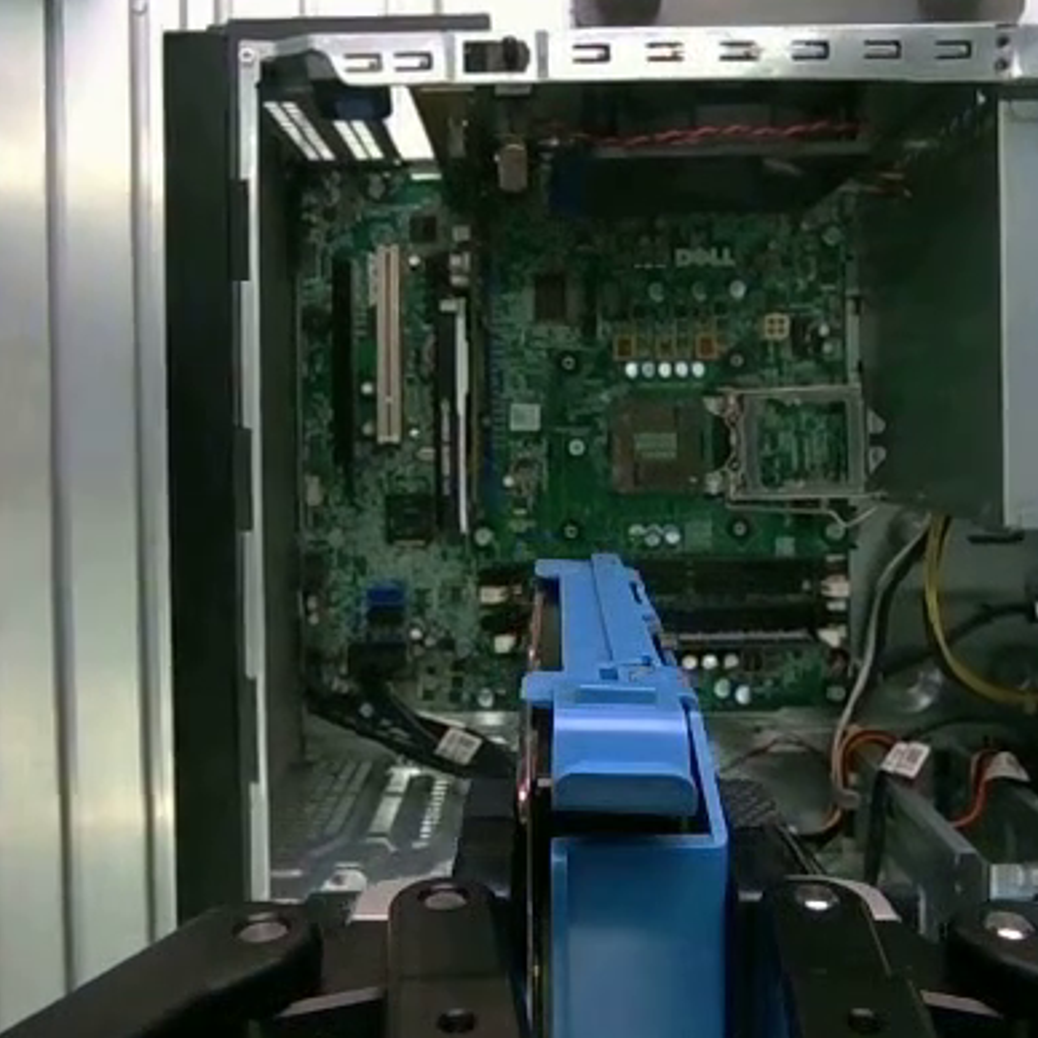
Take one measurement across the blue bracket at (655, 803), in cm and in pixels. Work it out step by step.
Physical span ≈ 2.1 cm
Edges: (549, 811), (717, 799)
Span in pixels = √((717 − 549)² + (811 − 799)²) = 168 px
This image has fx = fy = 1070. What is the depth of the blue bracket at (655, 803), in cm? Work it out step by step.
Distance from the camera = focal length × physical span ÷ span in pixels = 1070 × 2.1 ÷ 168 = 13.4 cm
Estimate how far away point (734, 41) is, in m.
0.318
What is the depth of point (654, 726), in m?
0.137
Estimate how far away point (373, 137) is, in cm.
42.6
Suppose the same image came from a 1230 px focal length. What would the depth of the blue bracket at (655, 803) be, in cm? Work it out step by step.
Distance from the camera = focal length × physical span ÷ span in pixels = 1230 × 2.1 ÷ 168 = 15.4 cm
